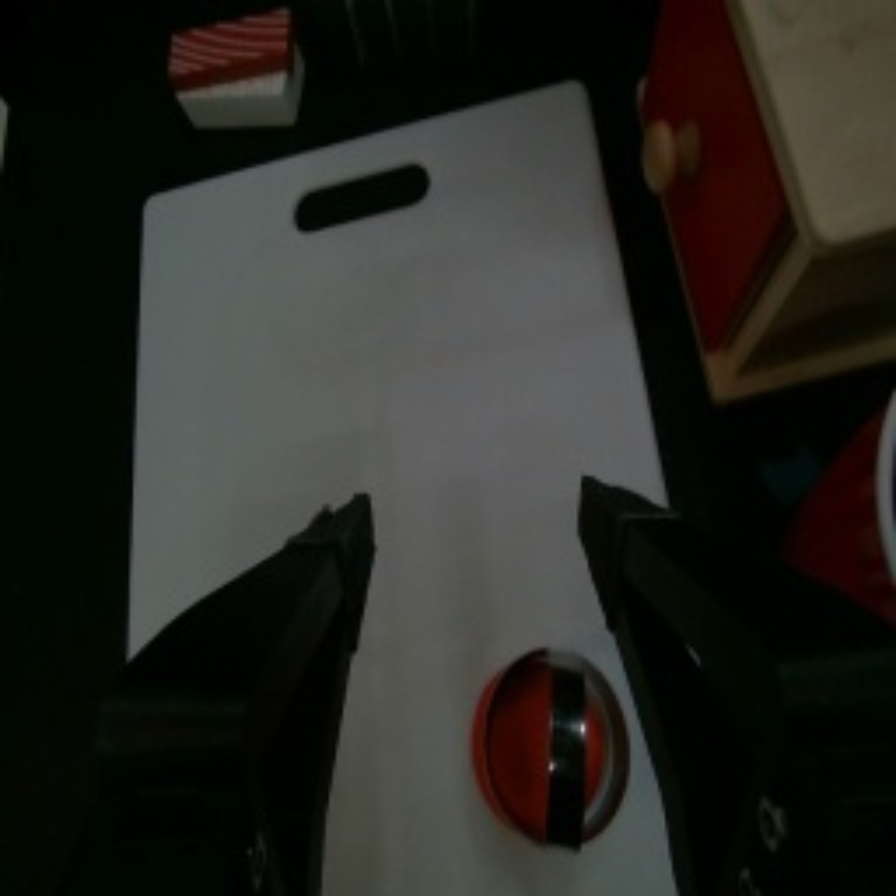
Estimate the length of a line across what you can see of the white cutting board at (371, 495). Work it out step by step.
Real size ≈ 25.3 cm
Opposite edges: (134, 502), (662, 488)
Size in the image = √((662 - 134)² + (502 - 488)²) = 528 px
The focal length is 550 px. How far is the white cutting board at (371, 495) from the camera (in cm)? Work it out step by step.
Distance from the camera = focal length · real size / size in the image = 550 · 25.3 / 528 = 26.4 cm
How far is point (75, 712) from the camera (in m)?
0.25
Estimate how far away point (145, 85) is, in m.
0.33
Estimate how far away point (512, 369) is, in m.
0.26
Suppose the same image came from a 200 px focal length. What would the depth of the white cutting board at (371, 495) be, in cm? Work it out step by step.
Distance from the camera = focal length · real size / size in the image = 200 · 25.3 / 528 = 9.6 cm
